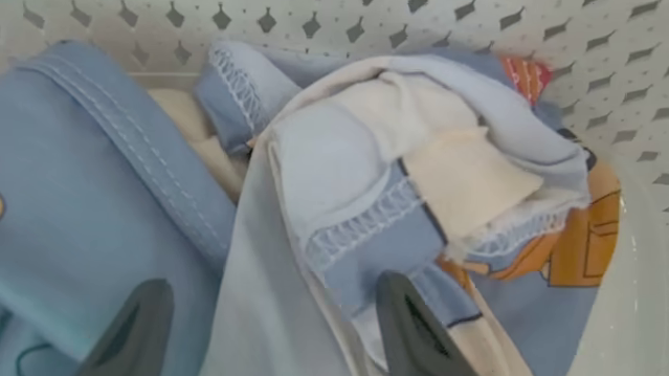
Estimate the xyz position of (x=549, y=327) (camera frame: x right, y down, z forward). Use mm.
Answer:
(59, 38, 145)

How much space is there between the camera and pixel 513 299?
0.140 meters

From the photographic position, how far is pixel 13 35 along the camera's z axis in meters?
0.105

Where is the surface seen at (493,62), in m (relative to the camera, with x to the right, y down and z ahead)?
(0.035, -0.028, 0.119)

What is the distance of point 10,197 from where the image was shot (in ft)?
0.311

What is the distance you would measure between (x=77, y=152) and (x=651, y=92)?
13.4 centimetres

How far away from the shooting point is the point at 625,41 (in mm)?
115

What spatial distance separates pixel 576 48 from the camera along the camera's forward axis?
0.389ft

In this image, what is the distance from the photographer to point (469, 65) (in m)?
0.116

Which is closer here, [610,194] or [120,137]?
[120,137]

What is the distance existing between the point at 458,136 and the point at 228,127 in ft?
0.167

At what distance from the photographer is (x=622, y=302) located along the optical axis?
16.9 cm

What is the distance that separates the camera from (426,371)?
7.9 centimetres

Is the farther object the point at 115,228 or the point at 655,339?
the point at 655,339

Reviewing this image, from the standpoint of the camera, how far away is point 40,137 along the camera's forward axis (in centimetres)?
10.0

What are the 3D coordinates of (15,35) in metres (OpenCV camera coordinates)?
(-0.068, -0.033, 0.105)

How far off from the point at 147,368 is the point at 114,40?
74 mm

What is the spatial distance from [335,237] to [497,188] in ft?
0.119

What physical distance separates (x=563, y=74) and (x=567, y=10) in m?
0.026
